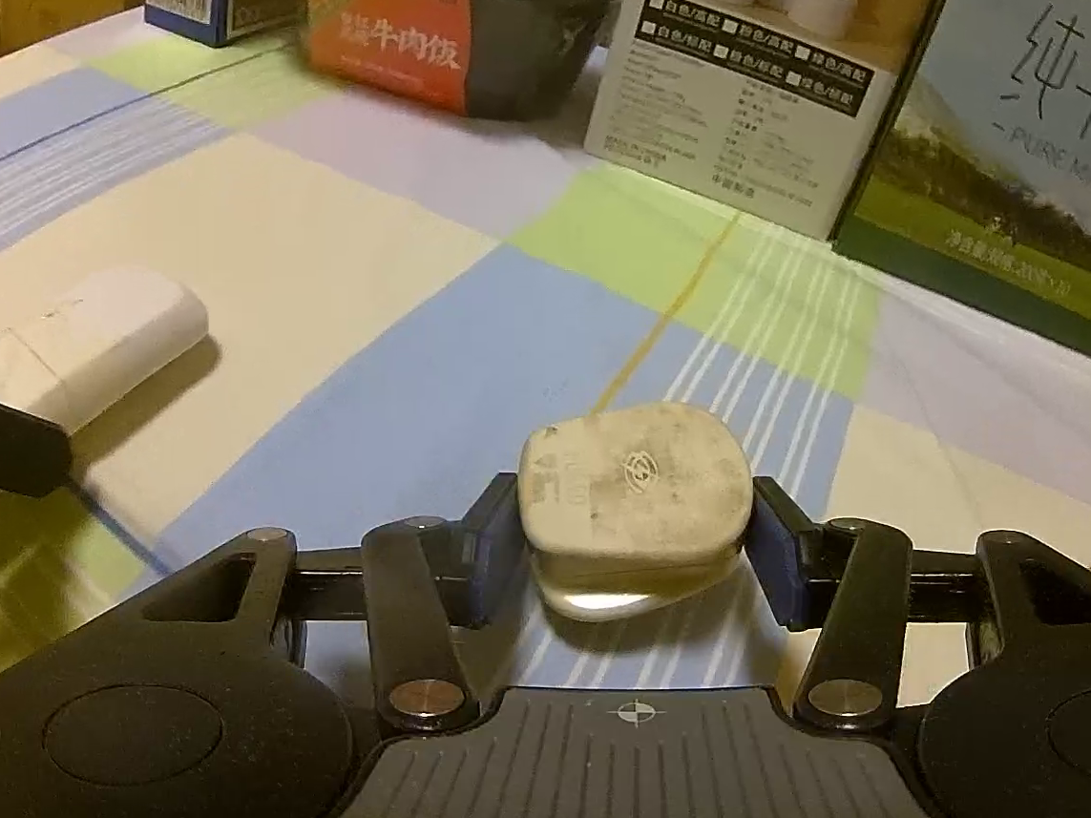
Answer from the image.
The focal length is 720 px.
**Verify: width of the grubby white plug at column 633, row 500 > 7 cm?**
no

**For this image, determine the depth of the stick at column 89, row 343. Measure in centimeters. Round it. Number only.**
14

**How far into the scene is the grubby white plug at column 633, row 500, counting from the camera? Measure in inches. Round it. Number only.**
5

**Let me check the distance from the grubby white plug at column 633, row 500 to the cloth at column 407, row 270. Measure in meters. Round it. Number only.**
0.15

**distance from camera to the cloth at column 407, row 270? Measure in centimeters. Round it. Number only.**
24

